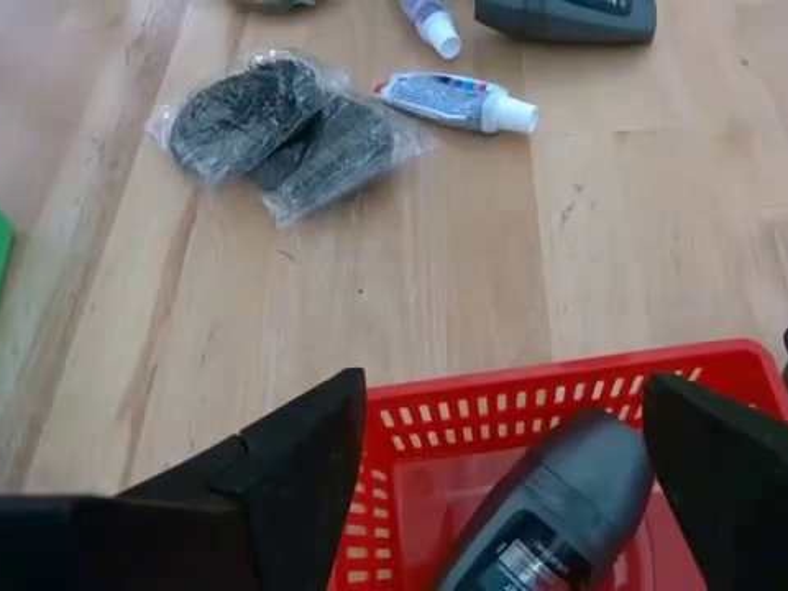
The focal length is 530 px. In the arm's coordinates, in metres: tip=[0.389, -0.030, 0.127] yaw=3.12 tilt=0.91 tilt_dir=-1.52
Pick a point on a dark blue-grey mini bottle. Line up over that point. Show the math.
Dark blue-grey mini bottle: pixel (554, 509)
Spot straight below the gripper: (500, 478)
Gap right in the image ≈ 0.017 m
Gap up in the image ≈ -0.012 m
Image right, in the arm's axes = (cos(yaw), sin(yaw)) = (cos(3.12), sin(3.12)) = (-1.000, 0.022)
Image up, in the arm's axes = (-sin(yaw), cos(yaw)) = (-0.022, -1.000)
Move = gap right * image right + gap up * image up = 0.017 * (-1.000, 0.022) + (-0.012) * (-0.022, -1.000) = (-0.017, 0.012) m
Target = tip + move = (0.389, -0.030) + (-0.017, 0.012) = (0.372, -0.018) m
Distance to move = sqrt((-0.017)^2 + 0.012^2) = 0.021 m
Lined up already (within 0.02 m)? 0.021 >= 0.02, so no
